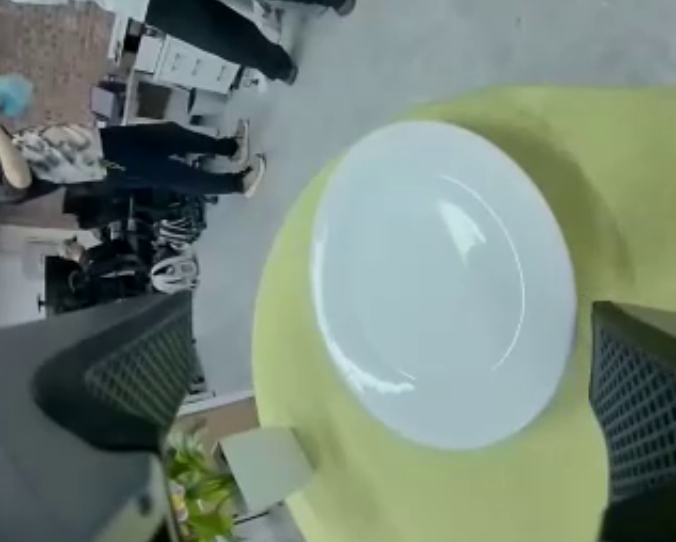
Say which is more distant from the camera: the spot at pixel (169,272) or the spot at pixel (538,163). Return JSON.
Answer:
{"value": "spot at pixel (169,272)"}
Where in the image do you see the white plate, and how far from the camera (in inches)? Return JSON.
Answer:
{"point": [444, 280], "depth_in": 5.4}
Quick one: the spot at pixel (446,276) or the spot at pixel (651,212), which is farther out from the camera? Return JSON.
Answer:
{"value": "spot at pixel (446,276)"}
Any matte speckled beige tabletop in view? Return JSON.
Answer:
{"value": false}
